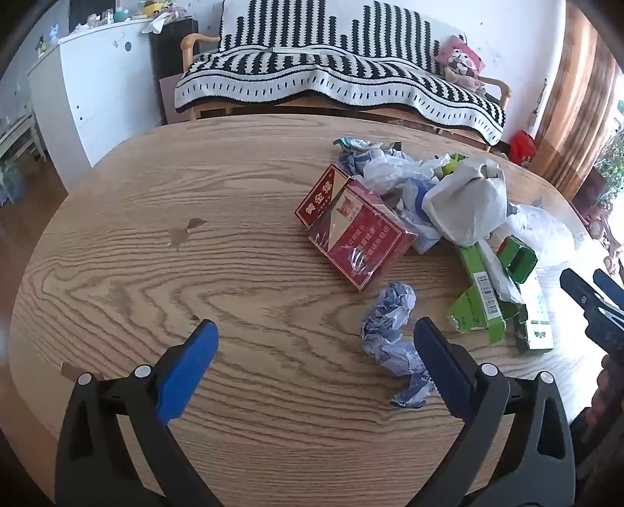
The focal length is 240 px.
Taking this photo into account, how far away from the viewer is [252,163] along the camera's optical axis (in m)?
0.270

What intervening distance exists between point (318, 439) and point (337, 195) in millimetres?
170

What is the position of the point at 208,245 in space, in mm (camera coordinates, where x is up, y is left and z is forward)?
(7, 90, 193)

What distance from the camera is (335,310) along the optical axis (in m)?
0.167

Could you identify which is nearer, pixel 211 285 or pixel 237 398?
pixel 237 398

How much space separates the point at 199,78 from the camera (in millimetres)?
718

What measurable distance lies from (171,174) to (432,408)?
358 mm

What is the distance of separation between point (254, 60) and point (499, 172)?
39.90 inches

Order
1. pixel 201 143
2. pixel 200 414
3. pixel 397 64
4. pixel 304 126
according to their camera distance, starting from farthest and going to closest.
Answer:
1. pixel 397 64
2. pixel 304 126
3. pixel 201 143
4. pixel 200 414

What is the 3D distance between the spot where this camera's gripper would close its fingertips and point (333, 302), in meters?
0.043

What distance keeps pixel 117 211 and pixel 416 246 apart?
32.2cm

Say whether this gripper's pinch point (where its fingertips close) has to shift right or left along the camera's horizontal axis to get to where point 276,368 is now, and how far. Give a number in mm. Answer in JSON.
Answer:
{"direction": "left", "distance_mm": 23}

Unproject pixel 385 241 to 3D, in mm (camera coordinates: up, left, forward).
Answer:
(7, -48, 153)

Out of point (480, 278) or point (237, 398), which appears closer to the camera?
point (237, 398)

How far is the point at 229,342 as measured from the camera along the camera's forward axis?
0.147 m

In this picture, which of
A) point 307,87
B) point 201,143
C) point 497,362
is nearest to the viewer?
point 497,362

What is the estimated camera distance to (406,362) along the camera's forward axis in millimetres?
119

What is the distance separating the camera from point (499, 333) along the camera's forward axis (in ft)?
0.443

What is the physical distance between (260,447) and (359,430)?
0.202 ft

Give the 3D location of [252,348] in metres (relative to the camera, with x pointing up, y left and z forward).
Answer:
(-0.063, 0.039, 0.146)

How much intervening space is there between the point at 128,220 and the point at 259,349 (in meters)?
0.203

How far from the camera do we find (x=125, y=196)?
0.228 m

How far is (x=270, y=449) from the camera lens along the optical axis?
107 millimetres

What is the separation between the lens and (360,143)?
28.7 centimetres

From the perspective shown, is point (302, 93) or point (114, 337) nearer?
point (114, 337)

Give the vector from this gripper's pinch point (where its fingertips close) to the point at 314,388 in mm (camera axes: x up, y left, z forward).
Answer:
(-50, -2, 3)

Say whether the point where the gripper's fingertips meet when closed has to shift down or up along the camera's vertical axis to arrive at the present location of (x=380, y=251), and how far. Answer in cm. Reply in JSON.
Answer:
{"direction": "up", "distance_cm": 3.6}
